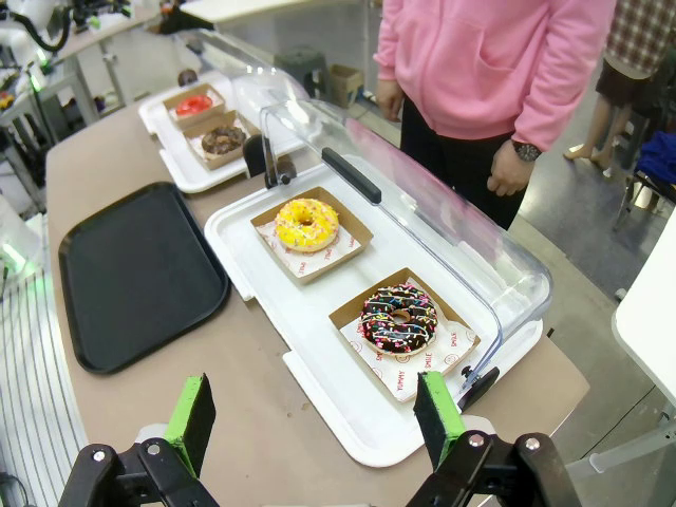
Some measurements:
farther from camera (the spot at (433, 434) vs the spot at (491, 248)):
spot at (491, 248)
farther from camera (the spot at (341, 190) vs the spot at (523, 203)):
spot at (523, 203)
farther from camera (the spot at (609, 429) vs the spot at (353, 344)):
spot at (609, 429)
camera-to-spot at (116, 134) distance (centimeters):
82.4
